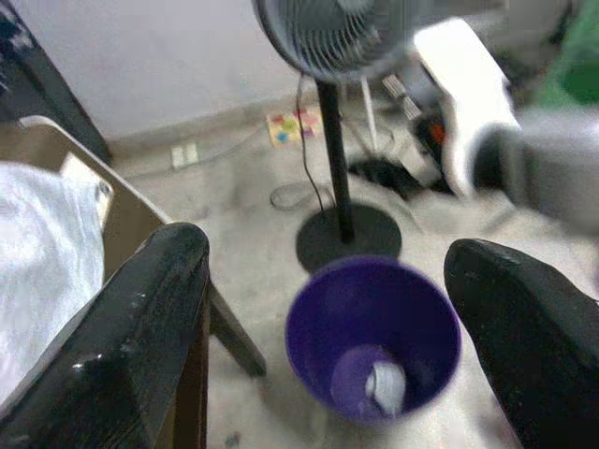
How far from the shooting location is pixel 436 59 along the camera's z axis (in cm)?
22.5

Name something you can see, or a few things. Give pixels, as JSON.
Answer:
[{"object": "bin", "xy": [314, 318]}]

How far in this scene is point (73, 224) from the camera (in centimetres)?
25.6

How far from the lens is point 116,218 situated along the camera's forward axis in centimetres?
35.1

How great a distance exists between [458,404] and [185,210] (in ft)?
3.005

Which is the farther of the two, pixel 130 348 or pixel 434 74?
pixel 434 74

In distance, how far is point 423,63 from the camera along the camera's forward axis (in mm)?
225

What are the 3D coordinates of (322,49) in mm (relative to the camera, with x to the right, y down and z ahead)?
(33, -257, 552)

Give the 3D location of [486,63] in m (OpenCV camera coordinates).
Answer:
(0.114, -0.099, 0.229)

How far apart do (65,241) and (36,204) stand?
39 millimetres

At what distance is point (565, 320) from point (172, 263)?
7.1cm

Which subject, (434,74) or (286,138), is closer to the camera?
(434,74)

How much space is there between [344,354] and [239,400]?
0.837 feet

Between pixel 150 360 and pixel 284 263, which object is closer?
pixel 150 360

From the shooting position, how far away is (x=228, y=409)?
829mm

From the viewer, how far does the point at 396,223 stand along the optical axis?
3.500ft

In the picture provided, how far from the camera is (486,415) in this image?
75.7cm

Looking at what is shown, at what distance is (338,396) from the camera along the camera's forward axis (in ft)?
2.634
